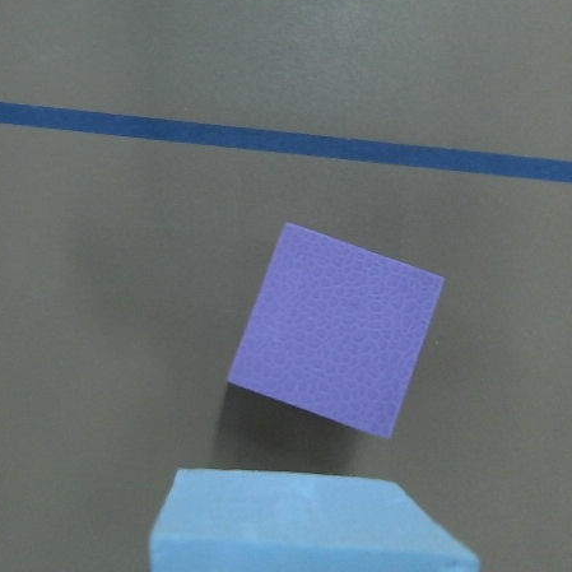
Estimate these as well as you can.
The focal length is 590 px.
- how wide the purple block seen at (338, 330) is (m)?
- 0.062 m
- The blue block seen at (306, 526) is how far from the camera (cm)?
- 11.5 cm
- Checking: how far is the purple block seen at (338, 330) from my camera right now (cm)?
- 21.2 cm
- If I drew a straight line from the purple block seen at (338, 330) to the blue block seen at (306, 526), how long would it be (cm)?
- 10.4 cm
